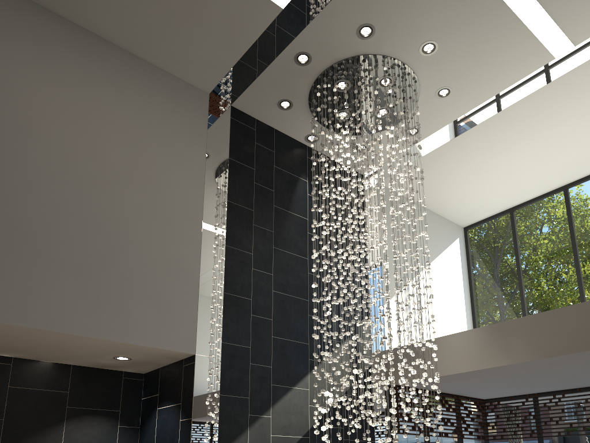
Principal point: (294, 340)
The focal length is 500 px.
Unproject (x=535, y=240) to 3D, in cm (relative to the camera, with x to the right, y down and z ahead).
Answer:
(384, -161, 793)

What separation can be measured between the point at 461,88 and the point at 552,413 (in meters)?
4.61

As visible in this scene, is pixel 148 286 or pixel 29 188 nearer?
pixel 29 188

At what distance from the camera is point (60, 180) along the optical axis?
14.8ft

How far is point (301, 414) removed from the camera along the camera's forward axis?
574 cm

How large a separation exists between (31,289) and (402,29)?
14.2 feet

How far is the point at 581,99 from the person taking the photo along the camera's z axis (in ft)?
19.4

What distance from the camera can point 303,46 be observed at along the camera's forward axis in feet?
17.0

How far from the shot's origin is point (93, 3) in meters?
4.71

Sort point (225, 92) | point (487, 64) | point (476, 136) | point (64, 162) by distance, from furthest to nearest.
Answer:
point (476, 136), point (225, 92), point (487, 64), point (64, 162)

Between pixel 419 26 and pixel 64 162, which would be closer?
pixel 64 162

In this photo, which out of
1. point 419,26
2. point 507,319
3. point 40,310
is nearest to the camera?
point 40,310

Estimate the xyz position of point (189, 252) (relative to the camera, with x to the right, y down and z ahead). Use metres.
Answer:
(-1.11, -0.92, 5.22)

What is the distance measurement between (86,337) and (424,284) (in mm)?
5295

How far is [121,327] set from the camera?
181 inches

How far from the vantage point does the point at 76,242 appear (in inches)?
177

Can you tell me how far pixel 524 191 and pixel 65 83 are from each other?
6.59m

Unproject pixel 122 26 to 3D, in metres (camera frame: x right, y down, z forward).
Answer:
(-1.72, -3.13, 4.95)

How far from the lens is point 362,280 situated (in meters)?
5.95

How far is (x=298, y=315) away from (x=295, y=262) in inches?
26.8

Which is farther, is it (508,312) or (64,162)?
(508,312)

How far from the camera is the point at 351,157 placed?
5.68m

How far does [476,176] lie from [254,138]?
137 inches
